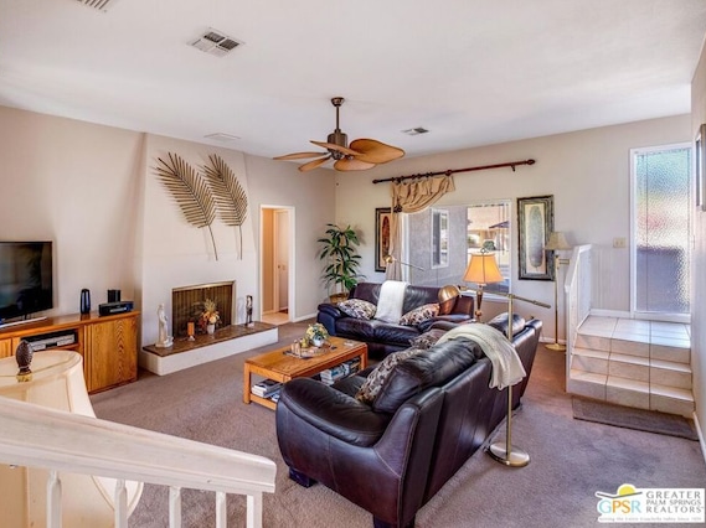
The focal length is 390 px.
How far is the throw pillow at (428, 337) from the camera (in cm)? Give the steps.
Endpoints: (412, 348), (444, 330)
True size ≈ 25.4 cm
Apparent size = √((444 - 412)² + (348 - 330)²) = 37 px
Depth = focal length × true size / apparent size = 390 × 25.4 / 37 = 267.7 cm
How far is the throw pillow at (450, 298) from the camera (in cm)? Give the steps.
Endpoints: (454, 285), (440, 315)
True size ≈ 22.5 cm
Apparent size = √((454 - 440)² + (315 - 285)²) = 33 px
Depth = focal length × true size / apparent size = 390 × 22.5 / 33 = 265.9 cm
